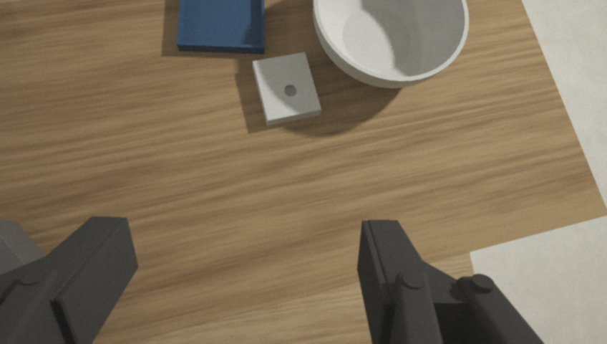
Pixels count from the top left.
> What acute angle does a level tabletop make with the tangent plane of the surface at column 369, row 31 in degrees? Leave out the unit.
0
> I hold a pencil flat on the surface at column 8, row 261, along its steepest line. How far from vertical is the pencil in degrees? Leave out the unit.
90
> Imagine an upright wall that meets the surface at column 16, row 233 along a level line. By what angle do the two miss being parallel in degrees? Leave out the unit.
0
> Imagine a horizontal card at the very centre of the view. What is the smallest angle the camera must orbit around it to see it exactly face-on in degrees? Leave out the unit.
15
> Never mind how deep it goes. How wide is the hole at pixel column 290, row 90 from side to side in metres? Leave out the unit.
0.012
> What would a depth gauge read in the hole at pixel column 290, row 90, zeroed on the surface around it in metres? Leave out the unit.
0.007
